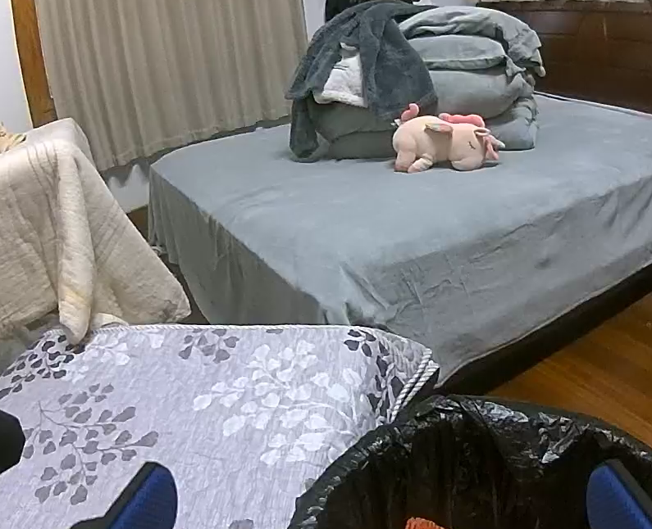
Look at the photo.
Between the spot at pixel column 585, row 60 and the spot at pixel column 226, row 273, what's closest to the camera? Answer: the spot at pixel column 226, row 273
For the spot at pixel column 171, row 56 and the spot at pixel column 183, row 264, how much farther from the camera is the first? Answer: ~0.5 metres
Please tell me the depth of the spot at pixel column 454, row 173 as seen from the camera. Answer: ~1.3 metres
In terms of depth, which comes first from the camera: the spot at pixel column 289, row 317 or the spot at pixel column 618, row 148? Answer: the spot at pixel column 289, row 317
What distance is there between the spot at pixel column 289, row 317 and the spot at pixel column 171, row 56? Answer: ~2.1 metres
